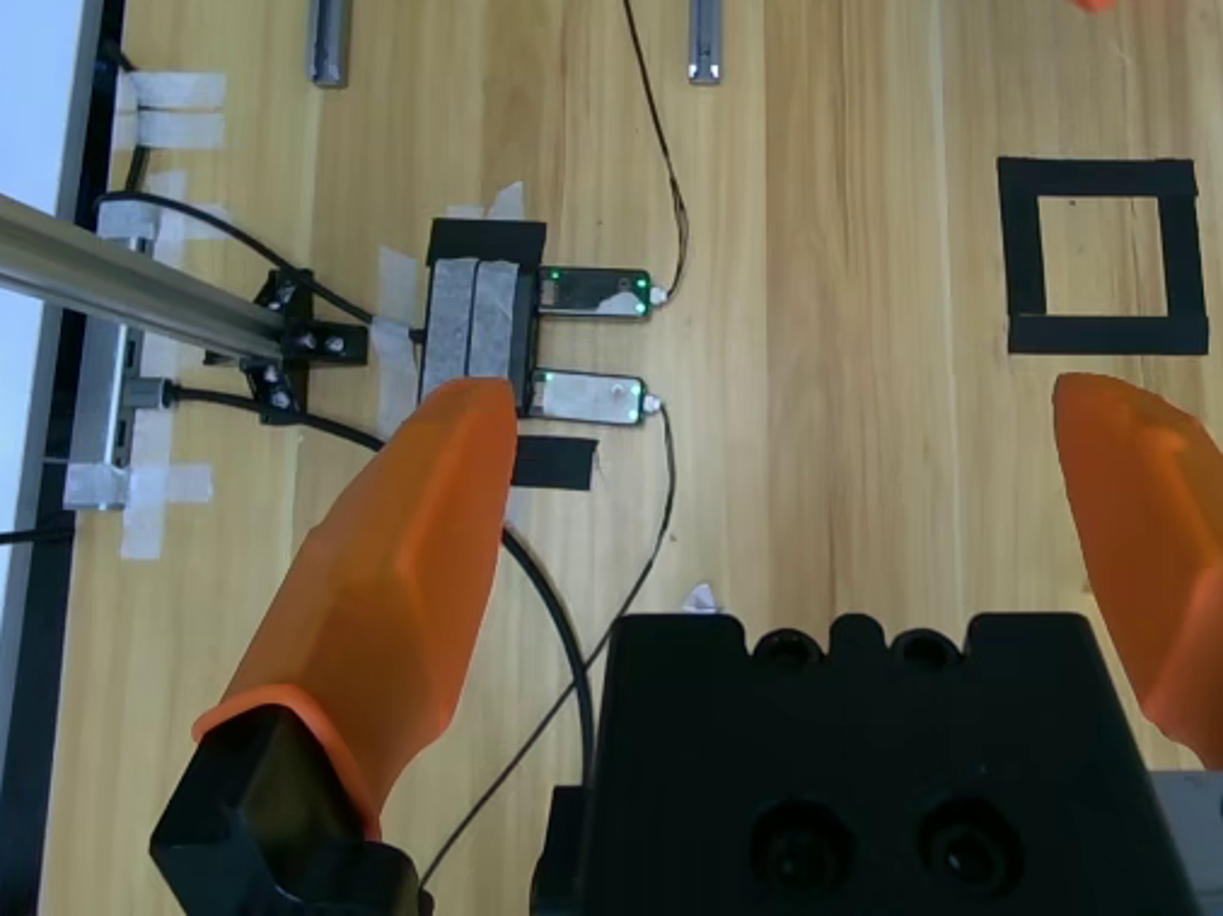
Quick check: width of the black tape located at (1026, 180)?
(A) 152 mm
(B) 101 mm
(C) 45 mm
(D) 68 mm
=> B
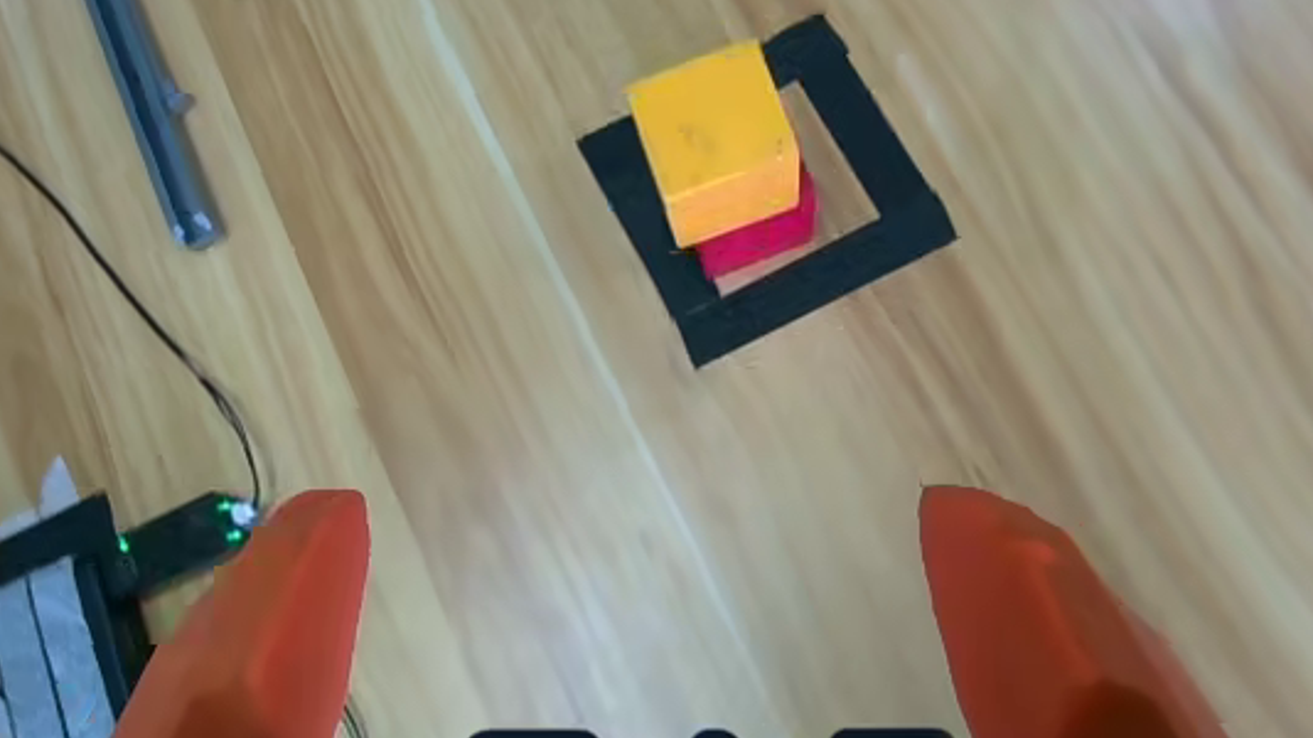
Quick check: width of the yellow cube?
(A) 366 mm
(B) 175 mm
(C) 83 mm
(D) 40 mm
=> D
